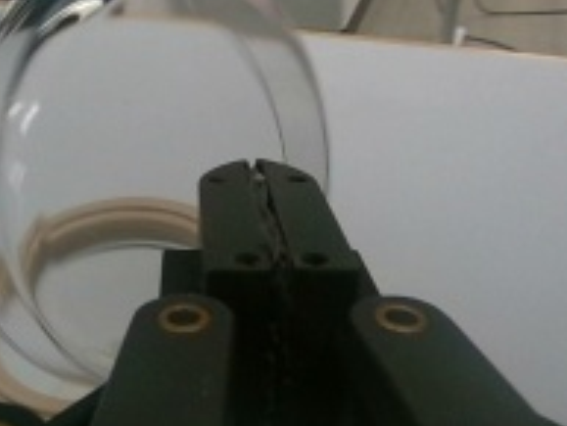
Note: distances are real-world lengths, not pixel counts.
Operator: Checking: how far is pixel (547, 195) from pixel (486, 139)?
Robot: Approximately 0.054 m
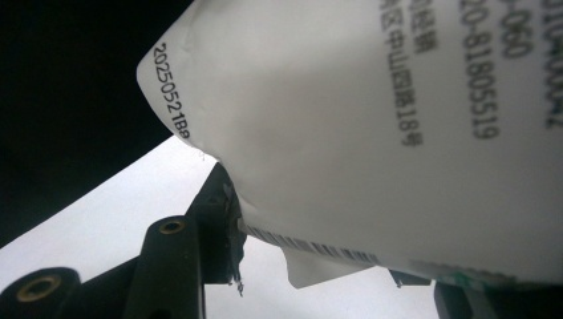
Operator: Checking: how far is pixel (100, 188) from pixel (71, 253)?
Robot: Approximately 0.104 m
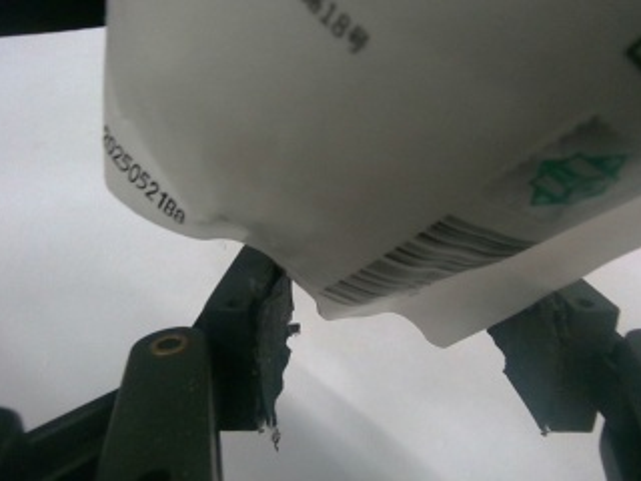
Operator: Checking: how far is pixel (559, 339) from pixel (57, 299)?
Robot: Approximately 0.163 m
